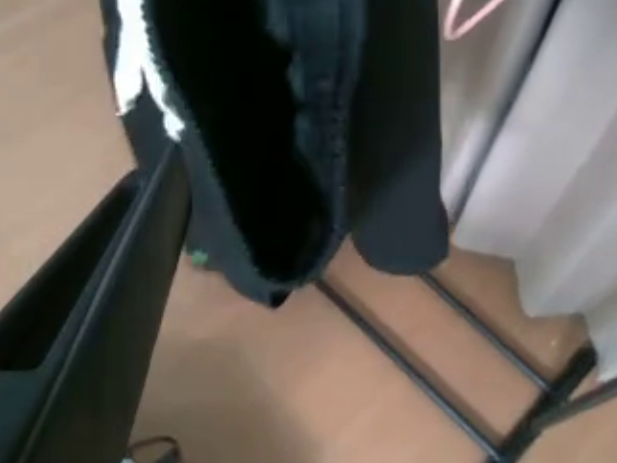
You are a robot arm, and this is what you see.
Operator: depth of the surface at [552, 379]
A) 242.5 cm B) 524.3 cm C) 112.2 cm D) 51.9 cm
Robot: C)
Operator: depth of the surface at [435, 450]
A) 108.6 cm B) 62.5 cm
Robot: A)
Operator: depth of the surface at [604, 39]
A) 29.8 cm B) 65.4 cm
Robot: B)
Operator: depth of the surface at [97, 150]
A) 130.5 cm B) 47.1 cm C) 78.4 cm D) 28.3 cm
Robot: A)
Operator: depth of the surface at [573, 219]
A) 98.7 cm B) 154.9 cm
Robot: A)
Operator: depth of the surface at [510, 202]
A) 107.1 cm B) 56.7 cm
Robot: A)
